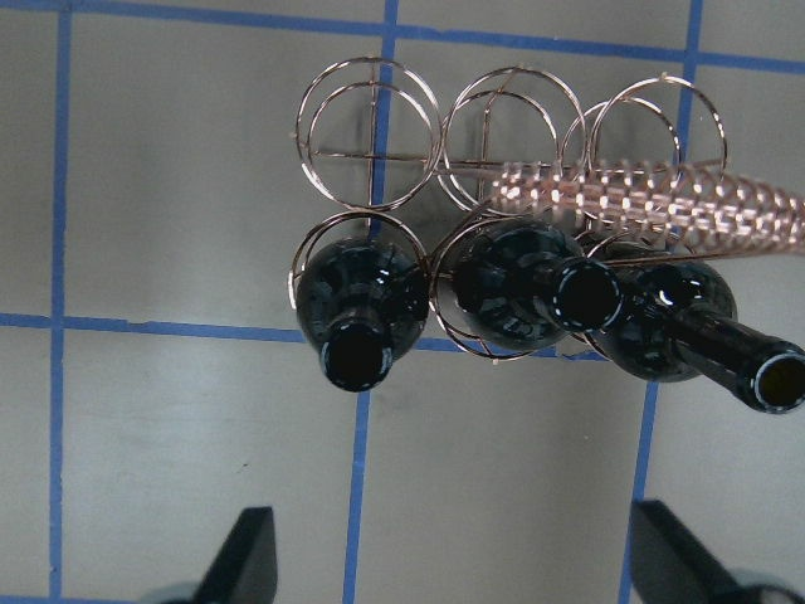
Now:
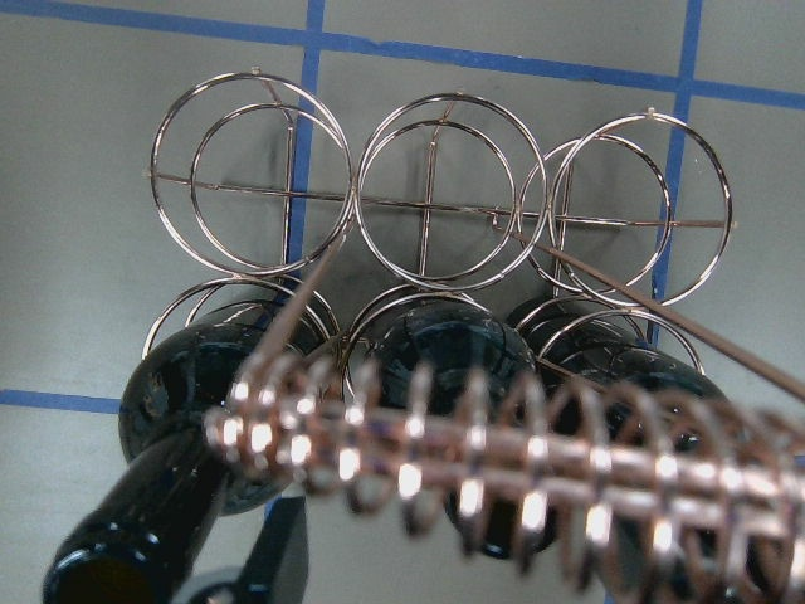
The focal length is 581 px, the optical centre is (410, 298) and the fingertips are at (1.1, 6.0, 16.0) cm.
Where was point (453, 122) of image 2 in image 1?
[507, 92]
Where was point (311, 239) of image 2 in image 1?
[391, 192]
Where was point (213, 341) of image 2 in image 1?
[351, 248]
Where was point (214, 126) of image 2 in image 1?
[323, 103]
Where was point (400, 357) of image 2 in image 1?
[486, 258]
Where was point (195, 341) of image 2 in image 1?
[338, 250]
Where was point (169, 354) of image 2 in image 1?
[322, 261]
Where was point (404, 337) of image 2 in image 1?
[487, 244]
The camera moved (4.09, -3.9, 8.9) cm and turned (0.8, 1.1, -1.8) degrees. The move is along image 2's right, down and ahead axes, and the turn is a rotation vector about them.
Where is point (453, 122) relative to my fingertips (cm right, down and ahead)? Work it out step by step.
In image 1: (507, 92)
Lens distortion: small
With the camera's turn undone = (507, 92) rotated by (-0.8, -1.1, 1.8) degrees = (501, 105)
Disparity in x = 501 - 453 = 48 px
Pixels from centre = 501 - 410 = 91 px
Depth = (focal length * move right - pixels from centre * move ahead) / disparity = (581 * 4.09 - 91 * 8.9) / 48 = (2376.29 - 809.9) / 48 = 1566.39 / 48 = 32.6 cm
Right of the camera = (x - centre x) * depth / focal length = (453 - 410) * 32.6 / 581 = 2.4 cm
Down from the camera = (y - centre y) * depth / focal length = (122 - 298) * 32.6 / 581 = -9.9 cm
Offset = (right, down, depth) - fingertips = (2.4, -9.9, 32.6) - (1.1, 6.0, 16.0) = (1.3, -15.9, 16.6) cm
Would the fingertips close on that exact spot? no
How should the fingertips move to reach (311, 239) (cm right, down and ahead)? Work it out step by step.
In image 1: (391, 192)
Lens distortion: small
With the camera's turn undone = (391, 192) rotated by (-0.8, -1.1, 1.8) degrees = (383, 200)
Disparity in x = 383 - 311 = 72 px
Pixels from centre = 383 - 410 = -27 px
Depth = (focal length * move right - pixels from centre * move ahead) / disparity = (581 * 4.09 - (-27) * 8.9) / 72 = (2376.29 - (-240.3)) / 72 = 2616.59 / 72 = 36.3 cm
Right of the camera = (x - centre x) * depth / focal length = (311 - 410) * 36.3 / 581 = -6.2 cm
Down from the camera = (y - centre y) * depth / focal length = (239 - 298) * 36.3 / 581 = -3.7 cm
Offset = (right, down, depth) - fingertips = (-6.2, -3.7, 36.3) - (1.1, 6.0, 16.0) = (-7.3, -9.7, 20.3) cm
Would the fingertips close on that exact spot? no
